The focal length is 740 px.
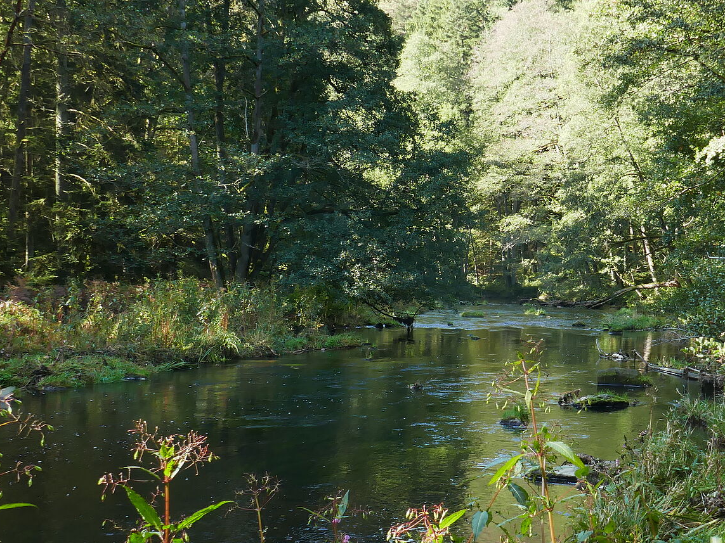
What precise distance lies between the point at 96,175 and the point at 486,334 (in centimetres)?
1256

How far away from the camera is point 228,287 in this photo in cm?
2162

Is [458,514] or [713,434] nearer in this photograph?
[458,514]

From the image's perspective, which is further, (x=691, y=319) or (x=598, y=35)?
(x=598, y=35)

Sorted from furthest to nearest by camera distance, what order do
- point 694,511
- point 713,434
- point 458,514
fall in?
point 713,434 → point 694,511 → point 458,514

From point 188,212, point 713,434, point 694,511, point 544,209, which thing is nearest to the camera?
point 694,511

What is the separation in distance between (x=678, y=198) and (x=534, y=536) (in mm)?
14029

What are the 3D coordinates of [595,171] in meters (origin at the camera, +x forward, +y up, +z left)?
(31.21, 4.39, -10.16)

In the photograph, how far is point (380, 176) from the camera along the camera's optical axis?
24710 millimetres

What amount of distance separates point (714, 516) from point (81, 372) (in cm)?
1213

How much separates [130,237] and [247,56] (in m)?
6.36

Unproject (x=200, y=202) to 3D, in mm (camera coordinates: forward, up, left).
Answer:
(21408, 1835, 4187)

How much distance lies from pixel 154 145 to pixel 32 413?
16205 millimetres

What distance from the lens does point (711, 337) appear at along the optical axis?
1044cm

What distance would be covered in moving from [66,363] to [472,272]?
34336mm

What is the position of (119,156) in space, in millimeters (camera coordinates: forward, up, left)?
(25671, 3590, 7409)

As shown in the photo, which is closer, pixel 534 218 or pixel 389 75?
pixel 389 75

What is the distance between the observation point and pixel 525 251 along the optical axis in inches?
1845

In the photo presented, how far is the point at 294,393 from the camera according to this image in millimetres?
14611

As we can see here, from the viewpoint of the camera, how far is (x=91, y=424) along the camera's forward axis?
38.7 ft

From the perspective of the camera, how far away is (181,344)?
17.8 metres

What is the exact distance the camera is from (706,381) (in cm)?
1306

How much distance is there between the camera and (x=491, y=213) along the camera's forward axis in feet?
141
